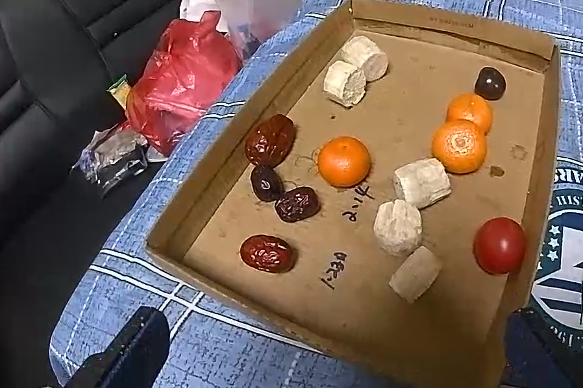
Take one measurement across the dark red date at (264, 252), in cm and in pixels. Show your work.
Real size ≈ 3.2 cm
Edge pixels: (240, 246), (295, 260)
Size in the image = √((295 - 240)² + (260 - 246)²) = 57 px
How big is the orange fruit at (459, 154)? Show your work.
Real size ≈ 3.4 cm
Edge pixels: (459, 120), (459, 173)
Size in the image = 173 - 120 = 53 px
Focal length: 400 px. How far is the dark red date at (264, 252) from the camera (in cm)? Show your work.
Distance = focal length × real size / size in the image = 400 × 3.2 / 57 = 22.5 cm
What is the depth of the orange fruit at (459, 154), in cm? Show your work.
Distance = focal length × real size / size in the image = 400 × 3.4 / 53 = 25.7 cm
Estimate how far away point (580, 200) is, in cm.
23.9
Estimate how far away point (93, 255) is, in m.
0.664
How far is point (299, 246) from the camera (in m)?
0.241
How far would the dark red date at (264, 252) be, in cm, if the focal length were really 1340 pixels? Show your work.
Distance = focal length × real size / size in the image = 1340 × 3.2 / 57 = 75.2 cm
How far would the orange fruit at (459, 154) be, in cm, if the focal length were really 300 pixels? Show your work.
Distance = focal length × real size / size in the image = 300 × 3.4 / 53 = 19.2 cm
